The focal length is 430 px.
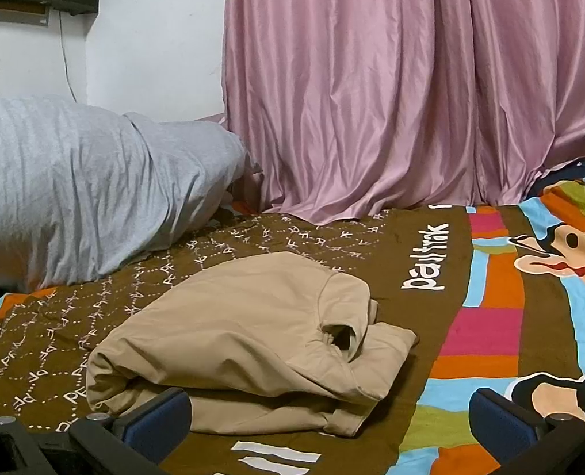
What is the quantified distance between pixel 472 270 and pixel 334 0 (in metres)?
1.022

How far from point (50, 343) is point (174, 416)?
578mm

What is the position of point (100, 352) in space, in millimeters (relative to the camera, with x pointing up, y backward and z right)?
(-97, -345, -172)

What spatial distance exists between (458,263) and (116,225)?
0.772 m

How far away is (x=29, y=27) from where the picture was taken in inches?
59.73

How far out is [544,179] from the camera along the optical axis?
1.220 meters

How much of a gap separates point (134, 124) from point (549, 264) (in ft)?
3.761

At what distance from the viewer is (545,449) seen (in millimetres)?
60

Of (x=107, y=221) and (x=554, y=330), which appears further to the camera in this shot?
(x=107, y=221)

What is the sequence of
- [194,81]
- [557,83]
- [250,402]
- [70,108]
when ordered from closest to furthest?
[250,402], [70,108], [557,83], [194,81]

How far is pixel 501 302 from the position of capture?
21.41 inches

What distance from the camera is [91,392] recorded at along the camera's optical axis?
0.349m

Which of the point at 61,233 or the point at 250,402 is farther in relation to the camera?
the point at 61,233

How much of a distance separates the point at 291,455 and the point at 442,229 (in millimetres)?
796

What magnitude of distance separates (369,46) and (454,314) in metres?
1.004

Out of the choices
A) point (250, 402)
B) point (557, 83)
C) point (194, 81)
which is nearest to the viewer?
point (250, 402)

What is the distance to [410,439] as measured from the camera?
287 millimetres

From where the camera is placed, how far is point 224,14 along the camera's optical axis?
1518mm

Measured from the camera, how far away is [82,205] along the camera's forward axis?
0.922 meters

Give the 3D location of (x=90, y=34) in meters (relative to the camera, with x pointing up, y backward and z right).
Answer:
(1.066, -1.859, -1.046)

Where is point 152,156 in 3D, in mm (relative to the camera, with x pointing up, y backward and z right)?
(229, -1126, -384)

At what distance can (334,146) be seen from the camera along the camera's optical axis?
1.315 m
